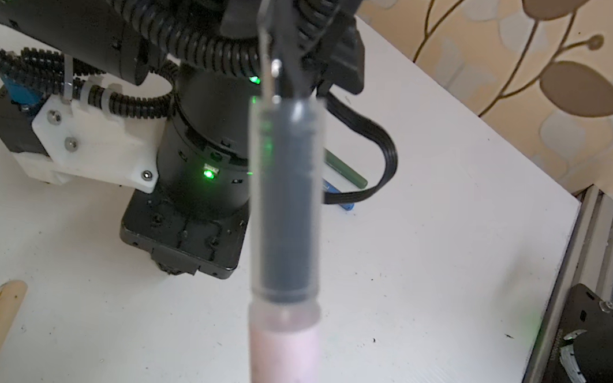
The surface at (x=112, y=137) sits 8.3 inches from the camera.
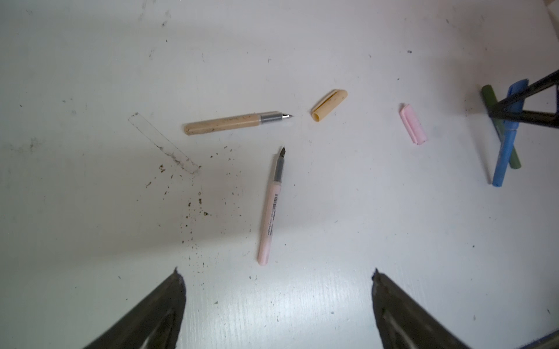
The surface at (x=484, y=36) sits 14.5 inches from the camera.
